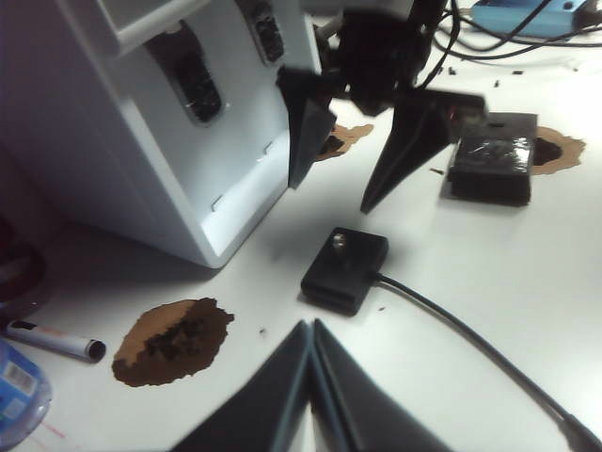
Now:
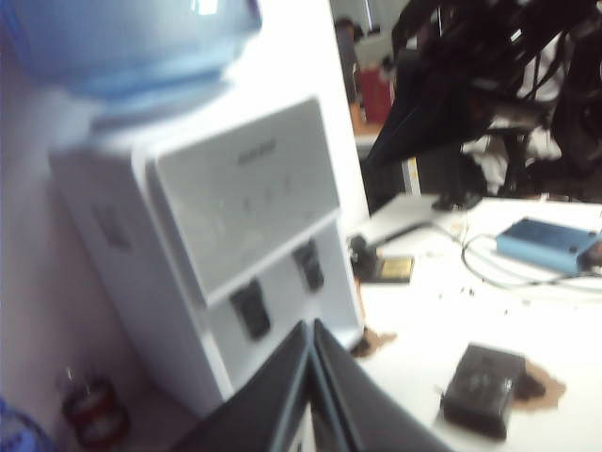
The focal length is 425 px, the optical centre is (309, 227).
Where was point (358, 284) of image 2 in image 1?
hidden
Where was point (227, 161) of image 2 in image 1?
out of view
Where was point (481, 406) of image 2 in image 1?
[499, 167]
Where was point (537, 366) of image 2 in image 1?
[546, 129]
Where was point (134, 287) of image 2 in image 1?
out of view
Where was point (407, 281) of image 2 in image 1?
hidden
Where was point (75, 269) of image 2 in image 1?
out of view
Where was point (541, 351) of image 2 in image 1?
[547, 114]
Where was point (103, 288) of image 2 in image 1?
out of view
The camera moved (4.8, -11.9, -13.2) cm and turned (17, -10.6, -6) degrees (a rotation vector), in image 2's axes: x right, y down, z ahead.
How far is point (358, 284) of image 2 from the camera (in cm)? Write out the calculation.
Match in image 1: hidden, so can't triangulate
Depth by eye ≈ 78.3 cm
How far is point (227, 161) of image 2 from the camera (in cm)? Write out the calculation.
Match in image 1: out of view, so can't triangulate
Depth by eye ≈ 42.6 cm
